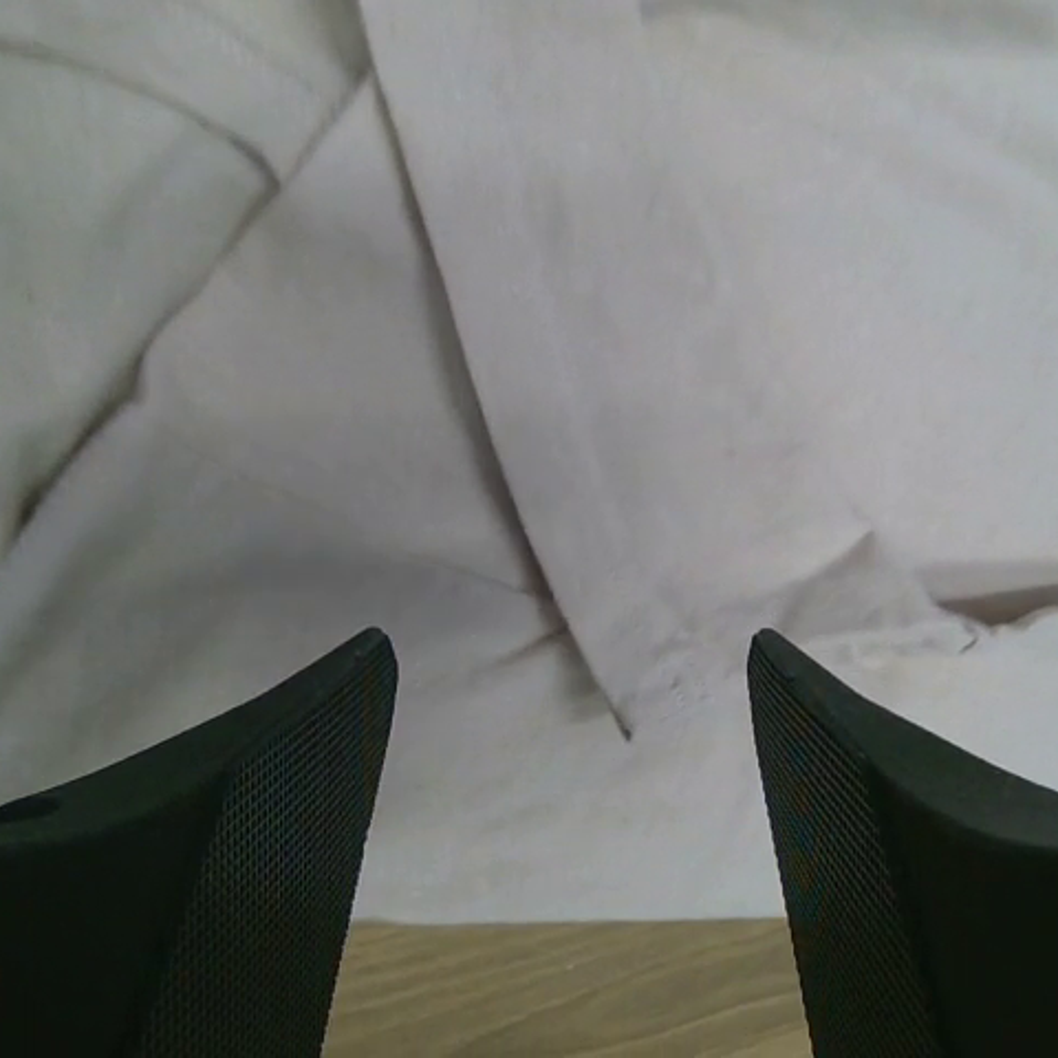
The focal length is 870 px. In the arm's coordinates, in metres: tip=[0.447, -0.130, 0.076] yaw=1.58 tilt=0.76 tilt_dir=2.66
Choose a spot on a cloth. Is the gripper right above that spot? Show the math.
Cloth: at (653, 331)
Going straight down, the gripper lands at: (482, 576)
Gap right in the picture ≈ 0.041 m
Gap up in the picture ≈ 0.054 m
Picture right, in the arm's axes = (cos(yaw), sin(yaw)) = (cos(1.58), sin(1.58)) = (-0.009, 1.000)
Picture up, in the arm's axes = (-sin(yaw), cos(yaw)) = (-1.000, -0.009)
Move = gap right · picture right + gap up · picture up = 0.041 · (-0.009, 1.000) + 0.054 · (-1.000, -0.009) = (-0.054, 0.041) m
Goal = tip + move = (0.447, -0.130) + (-0.054, 0.041) = (0.393, -0.089) m
Length of the move = √((-0.054)² + 0.041²) = 0.068 m
Lined up (within 0.02 m)? 0.068 ≥ 0.02, so no
